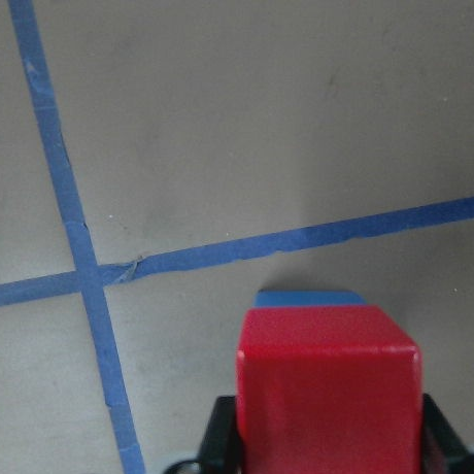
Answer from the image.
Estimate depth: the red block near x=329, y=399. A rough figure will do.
roughly 14 cm

